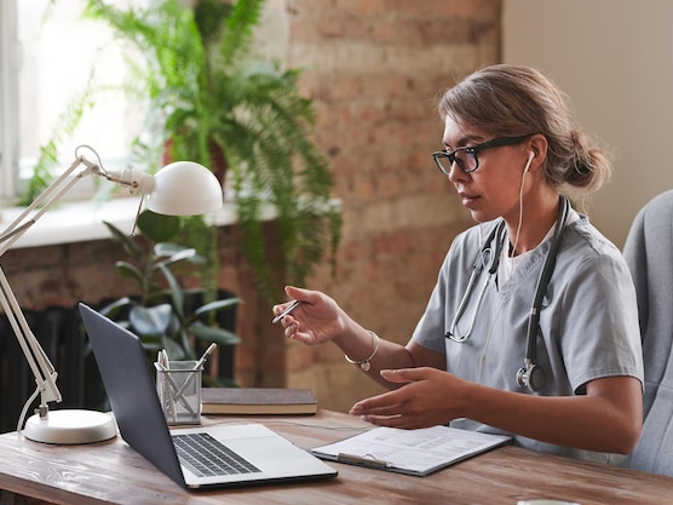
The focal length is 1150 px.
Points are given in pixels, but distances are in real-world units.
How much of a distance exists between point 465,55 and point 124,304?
1920mm

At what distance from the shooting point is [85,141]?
3287 millimetres

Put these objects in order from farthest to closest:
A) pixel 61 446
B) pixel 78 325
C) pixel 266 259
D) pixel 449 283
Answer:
1. pixel 266 259
2. pixel 78 325
3. pixel 449 283
4. pixel 61 446

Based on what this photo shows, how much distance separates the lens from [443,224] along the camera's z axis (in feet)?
14.3

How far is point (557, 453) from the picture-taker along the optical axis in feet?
6.88

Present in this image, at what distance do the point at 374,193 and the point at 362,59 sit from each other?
1.51 ft

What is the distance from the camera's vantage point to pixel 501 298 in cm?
222

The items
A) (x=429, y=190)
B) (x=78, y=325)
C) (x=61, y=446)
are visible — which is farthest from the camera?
(x=429, y=190)

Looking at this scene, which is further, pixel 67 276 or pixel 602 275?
pixel 67 276

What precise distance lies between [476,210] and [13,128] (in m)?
1.48

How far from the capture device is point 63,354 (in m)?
2.97

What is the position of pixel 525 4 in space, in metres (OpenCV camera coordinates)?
(0.71, -0.93, 4.30)

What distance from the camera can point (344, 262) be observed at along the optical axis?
3882 mm

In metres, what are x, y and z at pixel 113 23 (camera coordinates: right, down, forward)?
(-0.61, -0.62, 3.11)

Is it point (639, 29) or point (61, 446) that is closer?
point (61, 446)

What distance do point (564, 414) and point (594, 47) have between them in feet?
8.21

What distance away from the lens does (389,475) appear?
1818 millimetres

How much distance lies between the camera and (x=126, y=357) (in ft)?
5.89

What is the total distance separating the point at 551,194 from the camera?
7.31ft

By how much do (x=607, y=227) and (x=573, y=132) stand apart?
198cm

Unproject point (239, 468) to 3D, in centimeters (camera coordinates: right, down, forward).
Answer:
(-15, 34, 180)

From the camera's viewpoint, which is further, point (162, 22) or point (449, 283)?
point (162, 22)

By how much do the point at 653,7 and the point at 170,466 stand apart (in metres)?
2.87
